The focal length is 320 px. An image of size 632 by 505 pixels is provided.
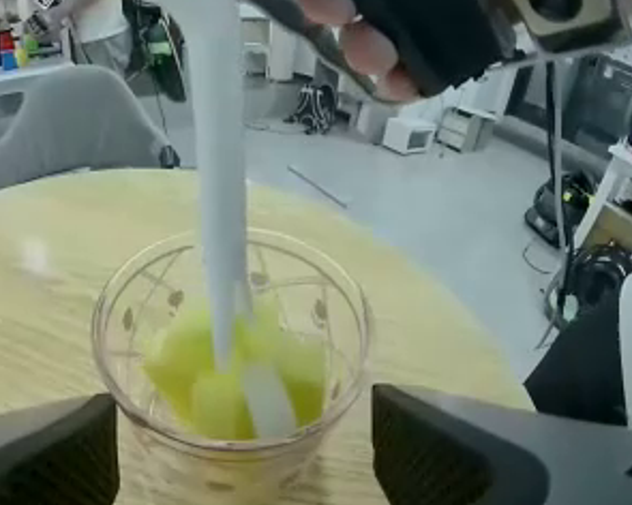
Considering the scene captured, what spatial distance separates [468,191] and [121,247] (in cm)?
261.1

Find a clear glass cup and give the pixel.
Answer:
(232,366)

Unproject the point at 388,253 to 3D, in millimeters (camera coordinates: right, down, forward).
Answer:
(71, 1, 321)

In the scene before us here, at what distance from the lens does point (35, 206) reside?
26.1 cm

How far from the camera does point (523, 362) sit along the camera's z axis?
119.4cm

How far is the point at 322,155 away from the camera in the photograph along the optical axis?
2.535 metres

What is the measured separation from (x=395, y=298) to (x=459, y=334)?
0.190ft

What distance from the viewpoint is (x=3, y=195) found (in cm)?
26.3

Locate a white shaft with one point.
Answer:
(219, 193)

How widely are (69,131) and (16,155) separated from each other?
0.160 m

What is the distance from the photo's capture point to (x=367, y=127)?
2948 mm

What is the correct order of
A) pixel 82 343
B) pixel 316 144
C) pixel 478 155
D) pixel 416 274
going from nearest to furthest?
pixel 82 343, pixel 416 274, pixel 316 144, pixel 478 155

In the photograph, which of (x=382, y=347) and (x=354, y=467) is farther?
(x=382, y=347)

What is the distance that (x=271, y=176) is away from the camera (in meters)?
2.098

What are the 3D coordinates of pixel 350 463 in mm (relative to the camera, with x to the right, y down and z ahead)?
(22, 111, 158)

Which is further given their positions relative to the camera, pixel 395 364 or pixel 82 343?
pixel 395 364

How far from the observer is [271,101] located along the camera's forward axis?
3.186 m

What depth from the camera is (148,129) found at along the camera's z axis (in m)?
0.711

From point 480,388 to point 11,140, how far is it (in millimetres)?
1015
